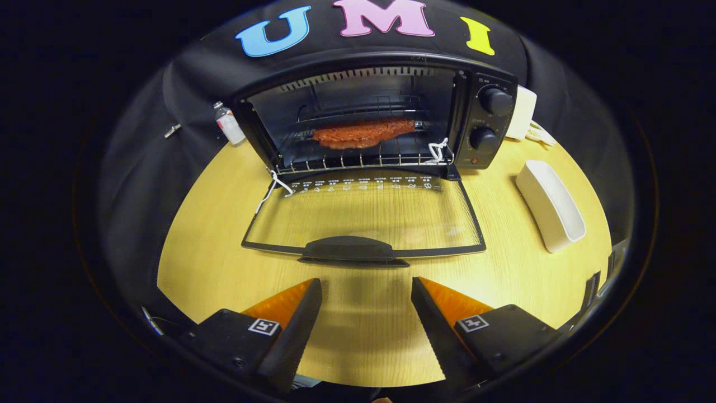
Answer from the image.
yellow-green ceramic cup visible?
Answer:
no
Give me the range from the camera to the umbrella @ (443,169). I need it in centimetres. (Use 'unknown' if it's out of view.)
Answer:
unknown
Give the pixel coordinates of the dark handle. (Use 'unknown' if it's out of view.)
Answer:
(351,249)
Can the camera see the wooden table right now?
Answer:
yes
